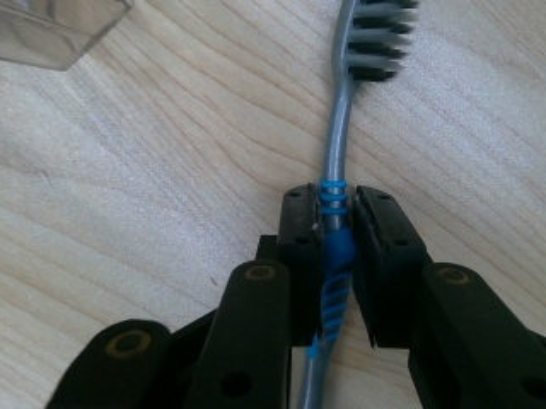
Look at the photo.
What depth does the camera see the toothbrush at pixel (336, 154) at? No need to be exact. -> ~4 inches
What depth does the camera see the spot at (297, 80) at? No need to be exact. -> ~4 inches
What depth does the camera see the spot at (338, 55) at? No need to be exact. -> ~4 inches
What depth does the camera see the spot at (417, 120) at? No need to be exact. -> ~4 inches
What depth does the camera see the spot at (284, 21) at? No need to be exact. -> ~4 inches
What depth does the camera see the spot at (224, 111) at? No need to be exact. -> ~4 inches
